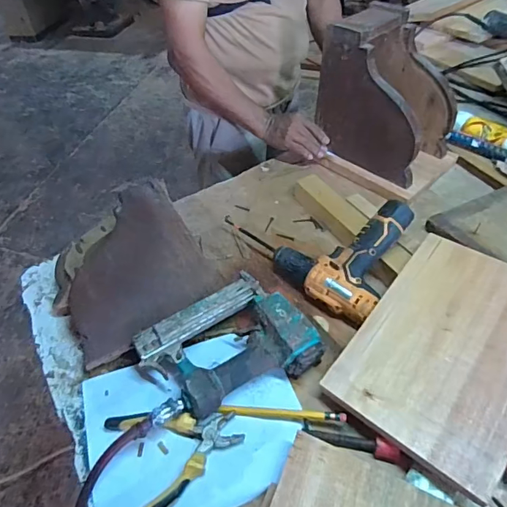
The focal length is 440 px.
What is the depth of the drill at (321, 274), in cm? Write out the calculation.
Edges: (239, 233), (413, 212)
Real size ≈ 28.8 cm
Size in pixels = √((413 - 239)² + (233 - 212)²) = 175 px
Distance = focal length · real size / size in pixels = 440 · 28.8 / 175 = 72.4 cm
